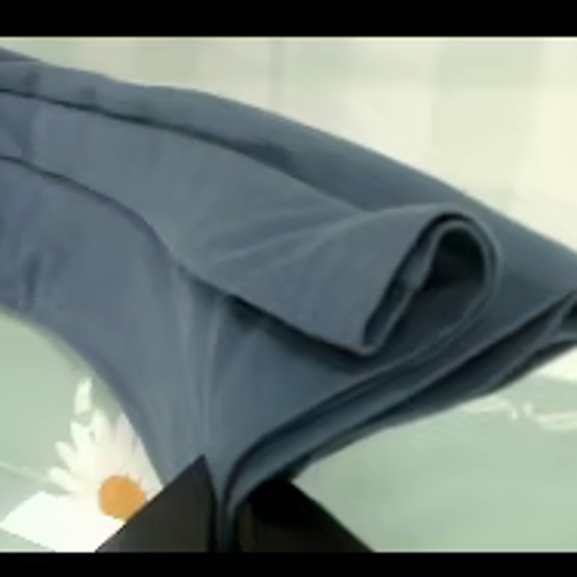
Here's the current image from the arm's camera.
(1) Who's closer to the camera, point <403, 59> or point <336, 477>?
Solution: Point <403, 59> is closer to the camera.
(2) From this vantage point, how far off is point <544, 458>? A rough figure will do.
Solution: Maybe 32 cm.
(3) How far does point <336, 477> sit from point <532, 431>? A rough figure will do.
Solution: 10 cm
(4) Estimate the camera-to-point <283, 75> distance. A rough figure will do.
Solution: Depth: 34 cm.
